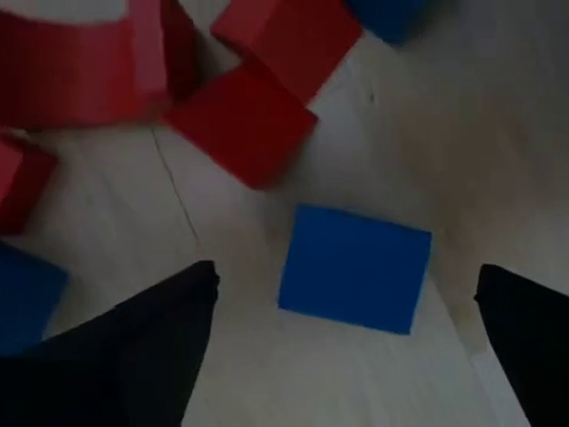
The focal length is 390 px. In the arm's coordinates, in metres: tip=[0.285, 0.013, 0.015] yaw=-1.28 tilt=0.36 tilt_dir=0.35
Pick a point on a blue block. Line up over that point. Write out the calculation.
Blue block: at (355, 269)
Where the gripper would land: (346, 280)
Offset right in the image ≈ 0.003 m
Offset up in the image ≈ 0.003 m
Image right, in the arm's axes = (cos(yaw), sin(yaw)) = (cos(-1.28), sin(-1.28)) = (0.287, -0.958)
Image up, in the arm's axes = (-sin(yaw), cos(yaw)) = (0.958, 0.287)
Move = offset right × image right + offset up × image up = 0.003 × (0.287, -0.958) + 0.003 × (0.958, 0.287) = (0.004, -0.002) m
Target = tip + move = (0.285, 0.013) + (0.004, -0.002) = (0.289, 0.011) m
Distance to move = √(0.004² + (-0.002)²) = 0.004 m
Lined up before the move (within 0.02 m)? 0.004 < 0.02, so yes
